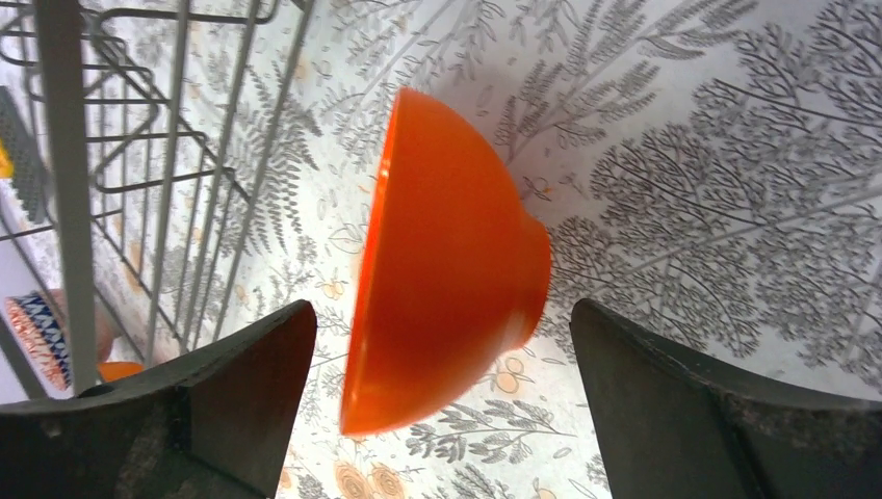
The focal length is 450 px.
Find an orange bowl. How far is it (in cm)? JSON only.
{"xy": [458, 228], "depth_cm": 11.0}
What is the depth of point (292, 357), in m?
0.127
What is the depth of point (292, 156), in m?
0.249
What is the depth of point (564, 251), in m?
0.170
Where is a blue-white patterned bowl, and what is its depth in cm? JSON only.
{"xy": [36, 322], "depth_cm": 45.4}
